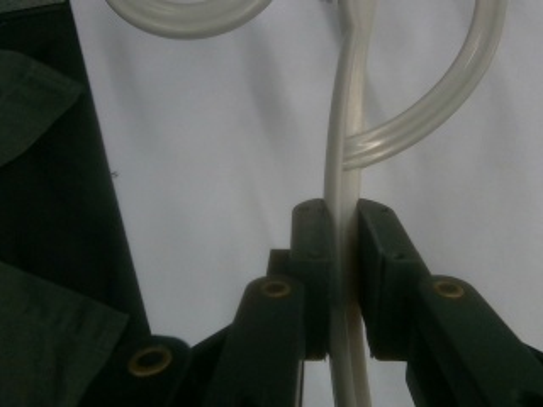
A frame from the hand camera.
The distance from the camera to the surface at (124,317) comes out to 25 cm.
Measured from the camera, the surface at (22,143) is 27 cm away.
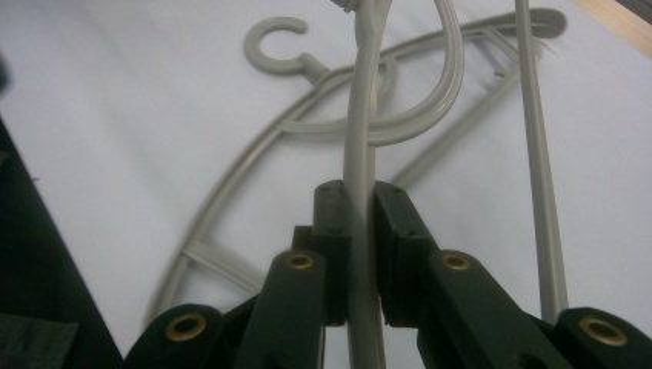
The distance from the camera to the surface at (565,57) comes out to 31 cm.
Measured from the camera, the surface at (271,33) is 29 cm away.
